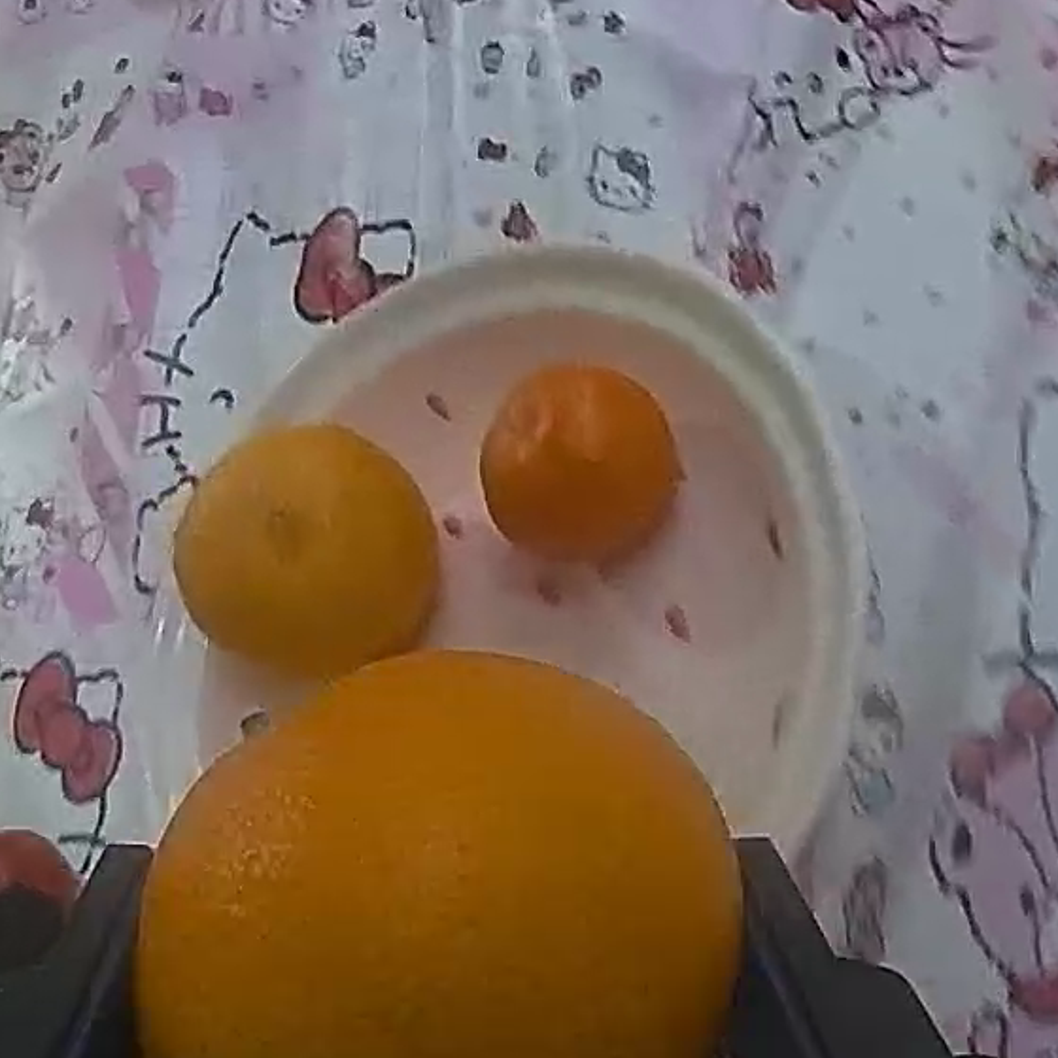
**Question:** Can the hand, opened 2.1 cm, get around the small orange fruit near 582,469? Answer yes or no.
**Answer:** no

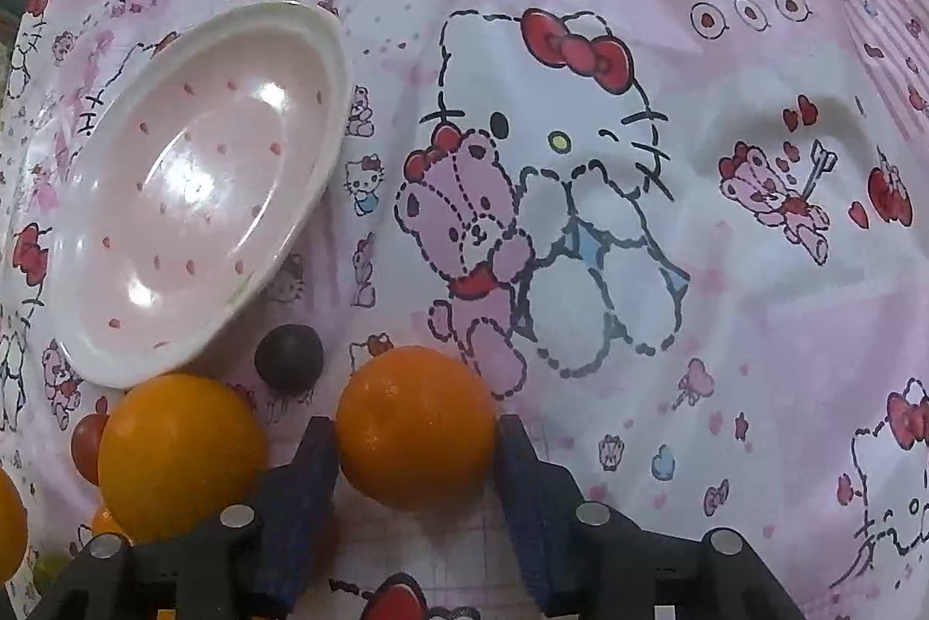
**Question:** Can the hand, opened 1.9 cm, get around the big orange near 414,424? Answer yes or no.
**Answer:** no

